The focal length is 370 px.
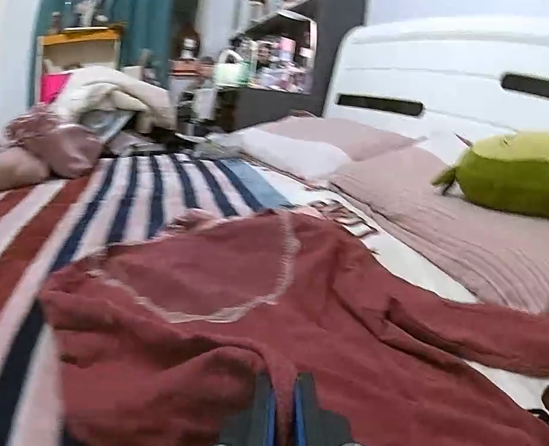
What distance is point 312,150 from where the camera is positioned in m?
1.049

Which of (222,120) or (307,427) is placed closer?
(307,427)

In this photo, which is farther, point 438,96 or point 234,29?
point 234,29

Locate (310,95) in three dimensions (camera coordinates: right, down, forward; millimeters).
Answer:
(161, -596, 1604)

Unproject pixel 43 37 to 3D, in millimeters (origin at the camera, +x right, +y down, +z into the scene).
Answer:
(-1692, -1486, 2058)

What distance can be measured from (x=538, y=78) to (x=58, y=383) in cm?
108.9

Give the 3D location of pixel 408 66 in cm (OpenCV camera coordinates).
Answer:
(45.9, -57.4, 114.5)

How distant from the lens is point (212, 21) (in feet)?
9.054

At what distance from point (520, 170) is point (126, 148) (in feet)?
5.741

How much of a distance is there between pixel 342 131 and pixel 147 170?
2.081 feet

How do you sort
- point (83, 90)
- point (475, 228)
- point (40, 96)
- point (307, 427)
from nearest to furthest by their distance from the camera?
point (307, 427) → point (475, 228) → point (83, 90) → point (40, 96)

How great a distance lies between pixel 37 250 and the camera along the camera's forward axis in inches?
18.82

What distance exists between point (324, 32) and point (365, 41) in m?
0.234

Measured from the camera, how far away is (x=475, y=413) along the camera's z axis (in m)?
0.229

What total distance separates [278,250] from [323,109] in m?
1.353

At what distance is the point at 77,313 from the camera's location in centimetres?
28.0

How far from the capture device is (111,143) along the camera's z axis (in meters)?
1.717

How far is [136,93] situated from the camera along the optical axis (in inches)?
66.91

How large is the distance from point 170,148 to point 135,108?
0.309 m

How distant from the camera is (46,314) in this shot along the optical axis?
1.039ft

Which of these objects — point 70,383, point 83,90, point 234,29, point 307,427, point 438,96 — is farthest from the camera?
point 234,29

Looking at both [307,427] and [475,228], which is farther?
[475,228]

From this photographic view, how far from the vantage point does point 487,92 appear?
33.41 inches
